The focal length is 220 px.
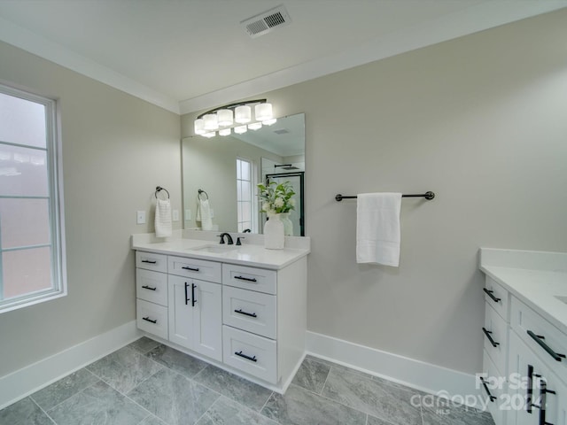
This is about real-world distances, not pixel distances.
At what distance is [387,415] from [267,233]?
1385mm

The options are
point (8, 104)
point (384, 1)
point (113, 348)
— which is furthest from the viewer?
point (113, 348)

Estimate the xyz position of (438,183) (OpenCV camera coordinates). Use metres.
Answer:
(1.02, -0.19, 1.43)

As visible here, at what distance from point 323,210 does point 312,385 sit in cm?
126

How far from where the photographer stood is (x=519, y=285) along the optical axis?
1.01 m

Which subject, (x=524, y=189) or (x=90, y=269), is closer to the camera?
(x=524, y=189)

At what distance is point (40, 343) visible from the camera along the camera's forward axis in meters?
1.50

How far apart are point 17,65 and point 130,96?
694mm

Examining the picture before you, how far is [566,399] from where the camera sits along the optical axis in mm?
675

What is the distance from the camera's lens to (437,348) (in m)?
1.45

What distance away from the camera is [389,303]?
61.9 inches

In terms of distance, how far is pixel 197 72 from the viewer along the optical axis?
1.89 metres

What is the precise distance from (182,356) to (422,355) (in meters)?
1.82

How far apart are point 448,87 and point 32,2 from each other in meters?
2.47

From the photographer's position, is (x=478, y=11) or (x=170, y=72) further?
(x=170, y=72)

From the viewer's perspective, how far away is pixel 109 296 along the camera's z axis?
1.89 metres

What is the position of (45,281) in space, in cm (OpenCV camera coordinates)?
(-175, 50, 160)

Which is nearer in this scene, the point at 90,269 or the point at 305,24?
the point at 305,24

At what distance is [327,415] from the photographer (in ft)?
4.25

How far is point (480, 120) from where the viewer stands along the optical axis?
4.33 ft

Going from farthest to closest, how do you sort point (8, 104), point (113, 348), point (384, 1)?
point (113, 348), point (8, 104), point (384, 1)

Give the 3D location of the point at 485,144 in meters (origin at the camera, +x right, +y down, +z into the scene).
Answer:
(1.21, -0.41, 1.32)

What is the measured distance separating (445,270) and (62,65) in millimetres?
3028
